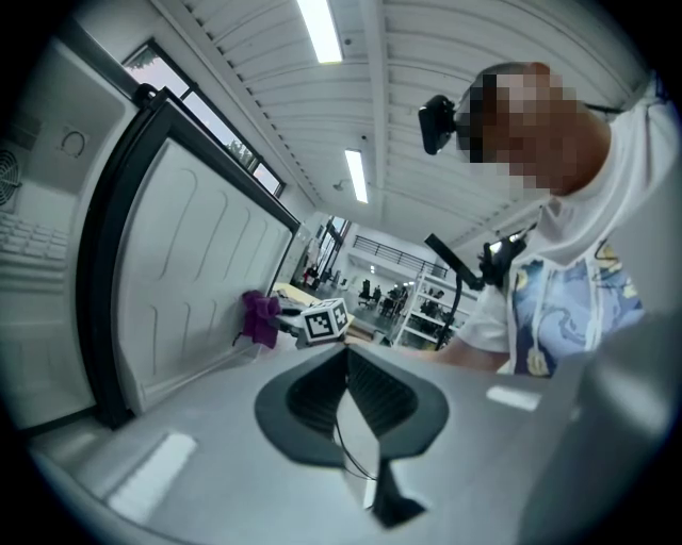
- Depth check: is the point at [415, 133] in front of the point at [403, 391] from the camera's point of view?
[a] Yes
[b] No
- b
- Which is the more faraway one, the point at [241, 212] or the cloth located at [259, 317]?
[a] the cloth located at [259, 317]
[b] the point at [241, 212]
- a
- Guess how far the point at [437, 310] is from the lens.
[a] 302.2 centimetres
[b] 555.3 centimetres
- a
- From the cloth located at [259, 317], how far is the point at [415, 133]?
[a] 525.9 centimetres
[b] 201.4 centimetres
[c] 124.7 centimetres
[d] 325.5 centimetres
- b
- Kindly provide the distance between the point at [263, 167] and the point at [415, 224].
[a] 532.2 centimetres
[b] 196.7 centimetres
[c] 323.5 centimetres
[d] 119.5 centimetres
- c
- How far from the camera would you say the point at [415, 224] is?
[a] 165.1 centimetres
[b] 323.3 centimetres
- b
